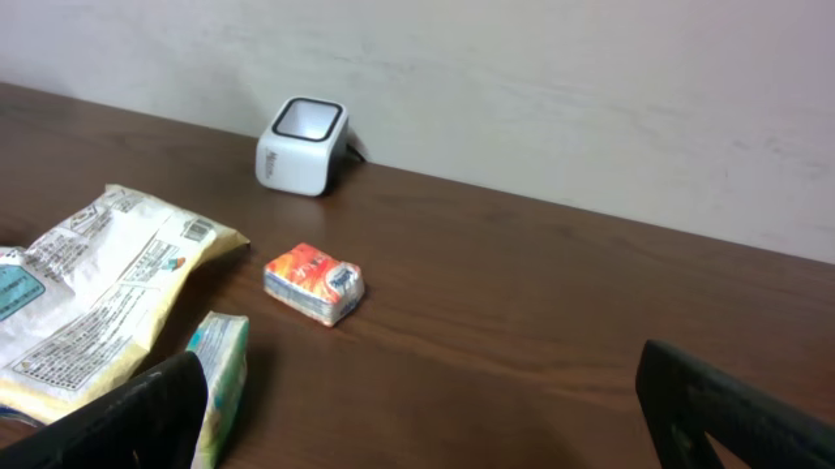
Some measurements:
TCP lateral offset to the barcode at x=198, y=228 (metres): 0.178 left
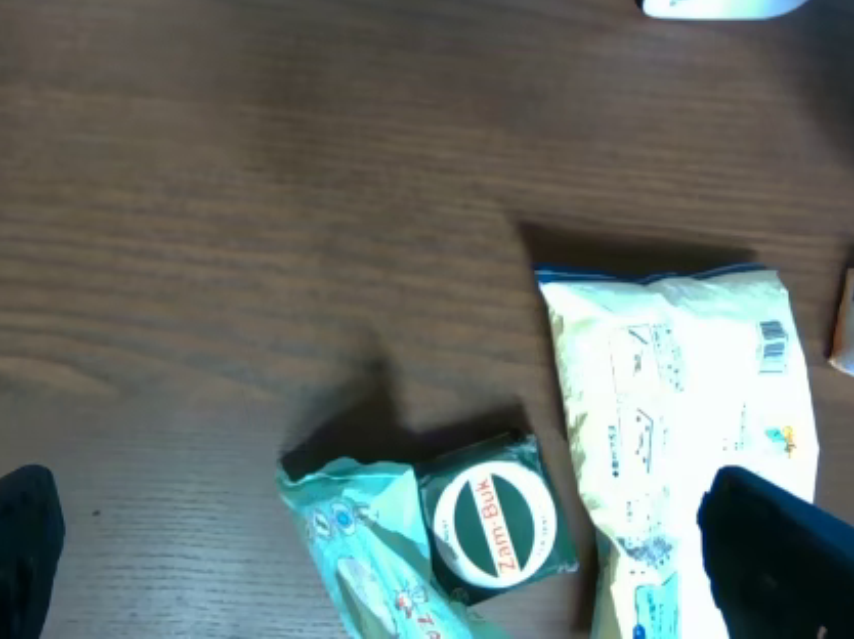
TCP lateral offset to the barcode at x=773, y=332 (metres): 0.177 right
